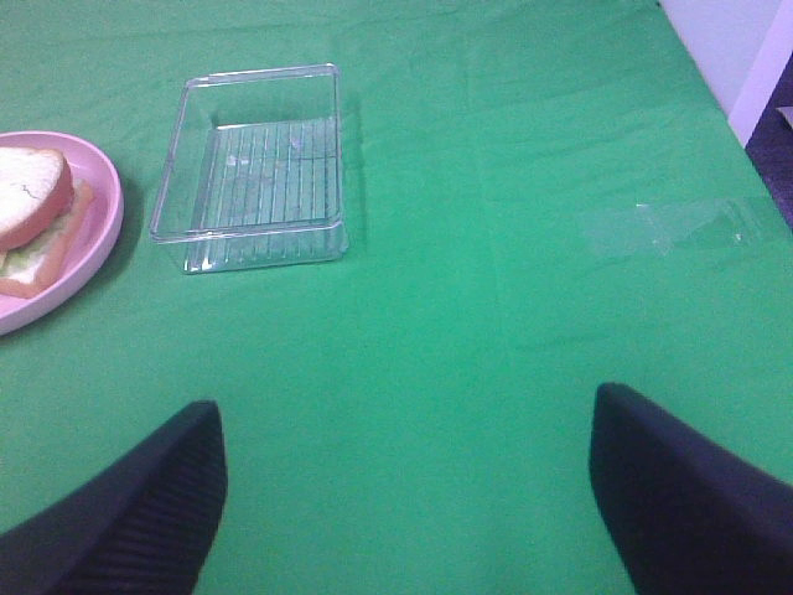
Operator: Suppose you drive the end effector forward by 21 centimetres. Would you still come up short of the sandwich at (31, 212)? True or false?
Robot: true
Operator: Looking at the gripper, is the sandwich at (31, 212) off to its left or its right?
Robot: left
